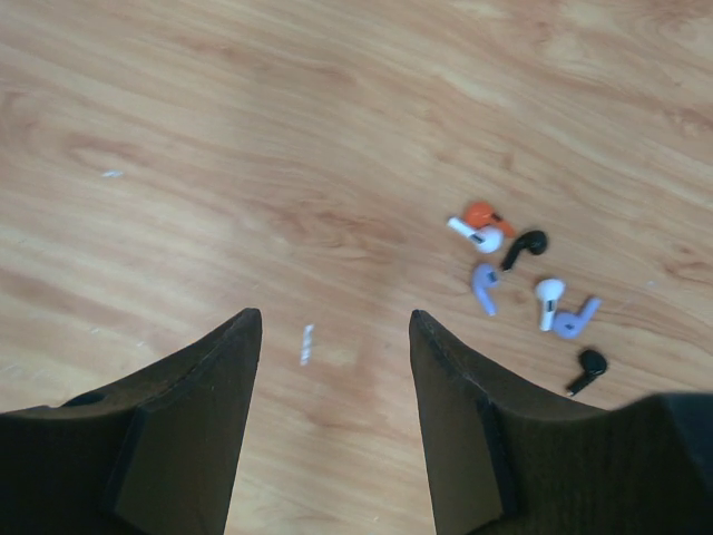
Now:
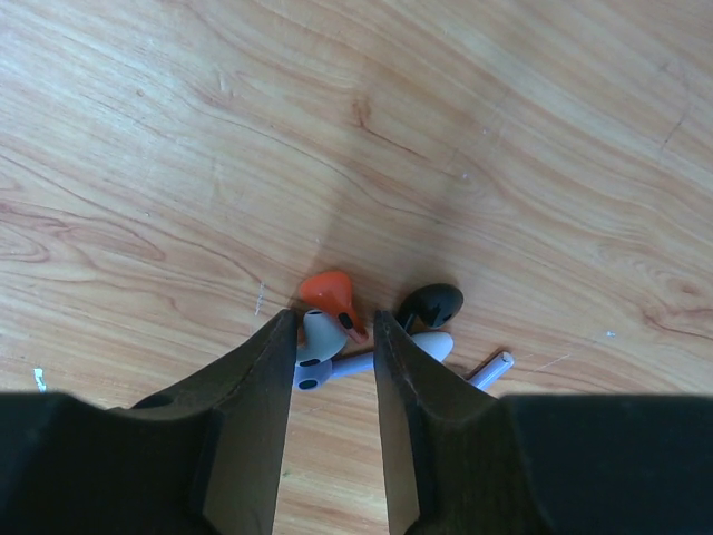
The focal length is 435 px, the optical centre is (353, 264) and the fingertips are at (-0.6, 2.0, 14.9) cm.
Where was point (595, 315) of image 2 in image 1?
[639, 270]
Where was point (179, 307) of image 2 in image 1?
[408, 273]
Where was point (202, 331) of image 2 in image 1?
[416, 290]
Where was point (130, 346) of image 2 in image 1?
[372, 304]
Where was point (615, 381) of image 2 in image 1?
[664, 320]
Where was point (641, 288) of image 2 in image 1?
[658, 250]
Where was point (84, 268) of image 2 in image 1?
[360, 249]
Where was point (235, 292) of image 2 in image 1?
[439, 262]
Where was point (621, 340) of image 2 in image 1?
[659, 287]
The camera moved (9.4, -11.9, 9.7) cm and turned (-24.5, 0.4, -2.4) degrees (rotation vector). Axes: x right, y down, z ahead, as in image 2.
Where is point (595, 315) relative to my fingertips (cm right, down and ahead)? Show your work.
In image 1: (639, 270)
Lens distortion: small
Corrected for the turn = (639, 270) rotated by (24.5, -0.4, 2.4) degrees = (662, 87)
Shift in y = 87 − 315 = -228 px
Pixels from centre = 87 − 264 = -177 px
Depth = (focal length × move down − pixels from centre × move ahead) ÷ shift = (435 × (-11.9) − (-177) × 9.7) ÷ (-228) = (-5176.5 − (-1716.9)) ÷ (-228) = -3459.6 ÷ (-228) = 15.2 cm
Right of the camera = (x − centre x) × depth ÷ focal length = (595 − 353) × 15.2 ÷ 435 = 8.5 cm
Down from the camera = (y − centre y) × depth ÷ focal length = (315 − 264) × 15.2 ÷ 435 = 1.8 cm
From the fingertips = (right, down, depth) − fingertips = (8.5, 1.8, 15.2) − (-0.6, 2.0, 14.9) = (9.1, -0.2, 0.3) cm
Would the fingertips close on that exact spot? no
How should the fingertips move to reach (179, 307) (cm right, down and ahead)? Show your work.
In image 1: (408, 273)
Lens distortion: small
Corrected for the turn = (408, 273) rotated by (24.5, -0.4, 2.4) degrees = (413, 79)
Shift in x = 413 − 179 = 234 px
Pixels from centre = 413 − 353 = 60 px
Depth = (focal length × move right − pixels from centre × move ahead) ÷ shift = (435 × 9.4 − 60 × 9.7) ÷ 234 = (4089 − 582) ÷ 234 = 3507 ÷ 234 = 15.0 cm
Right of the camera = (x − centre x) × depth ÷ focal length = (179 − 353) × 15.0 ÷ 435 = -6.0 cm
Down from the camera = (y − centre y) × depth ÷ focal length = (307 − 264) × 15.0 ÷ 435 = 1.5 cm
From the fingertips = (right, down, depth) − fingertips = (-6.0, 1.5, 15.0) − (-0.6, 2.0, 14.9) = (-5.4, -0.5, 0.1) cm
Would the fingertips close on that exact spot? no
